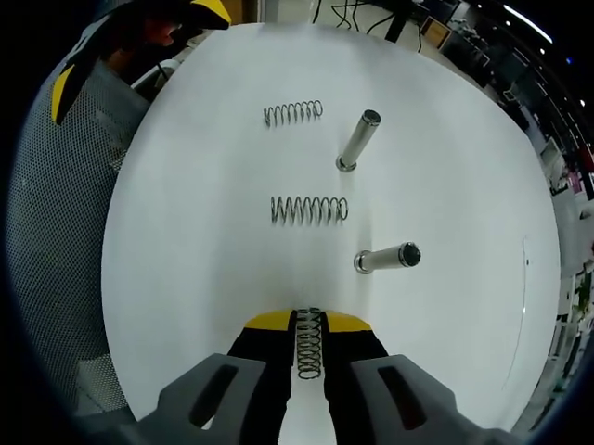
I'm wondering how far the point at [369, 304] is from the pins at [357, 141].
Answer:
Close to 0.115 metres.
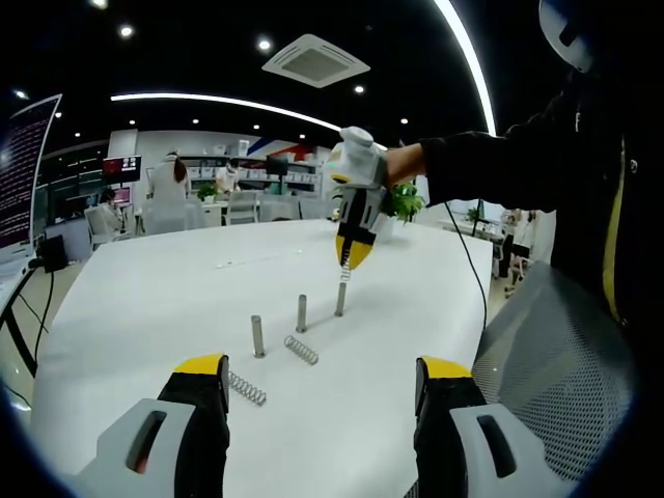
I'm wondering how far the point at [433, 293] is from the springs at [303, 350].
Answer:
Close to 0.360 metres.
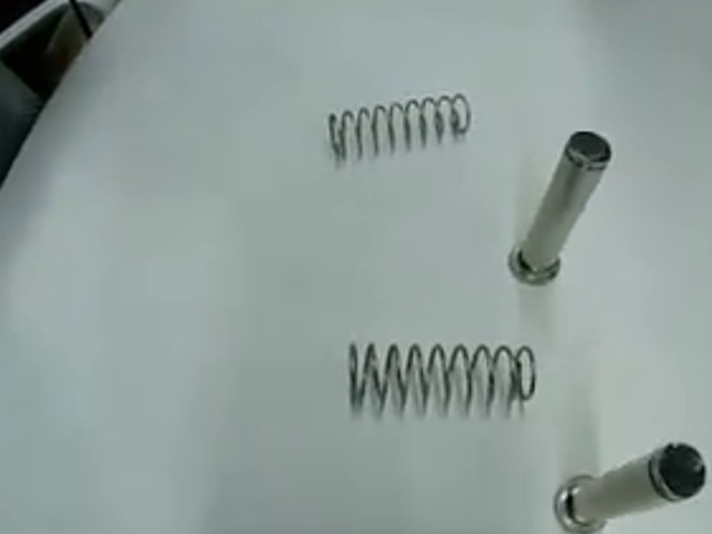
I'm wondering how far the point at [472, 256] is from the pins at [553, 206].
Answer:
Close to 0.040 metres.
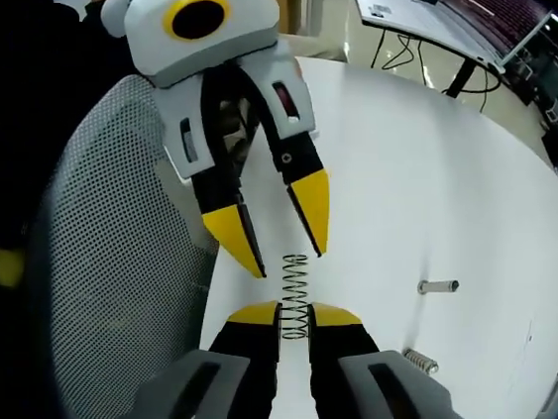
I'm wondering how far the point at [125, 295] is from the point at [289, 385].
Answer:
Close to 0.187 metres.
